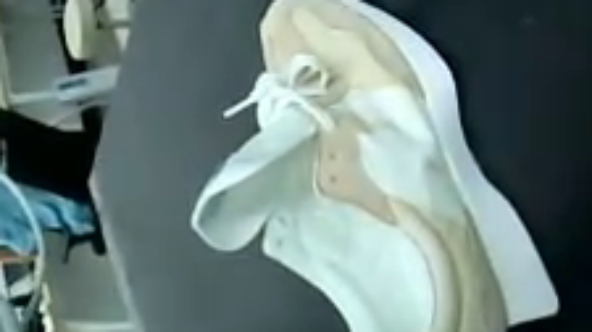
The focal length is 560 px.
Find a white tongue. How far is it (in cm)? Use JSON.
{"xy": [261, 177], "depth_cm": 27.8}
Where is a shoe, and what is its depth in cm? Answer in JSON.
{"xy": [367, 196], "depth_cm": 27.2}
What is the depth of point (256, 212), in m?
0.304
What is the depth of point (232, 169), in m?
0.268
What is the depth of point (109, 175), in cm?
106.9
